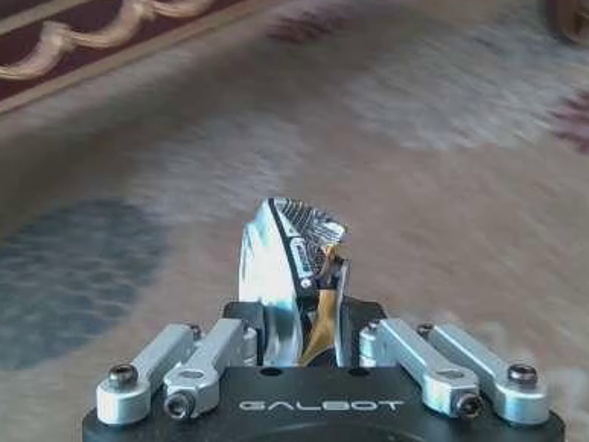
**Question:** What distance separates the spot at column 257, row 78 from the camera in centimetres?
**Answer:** 132.6 cm

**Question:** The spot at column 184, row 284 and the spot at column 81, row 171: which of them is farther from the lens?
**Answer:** the spot at column 81, row 171

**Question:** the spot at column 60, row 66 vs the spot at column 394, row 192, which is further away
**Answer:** the spot at column 394, row 192

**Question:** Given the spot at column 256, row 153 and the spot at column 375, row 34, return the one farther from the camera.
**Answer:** the spot at column 375, row 34

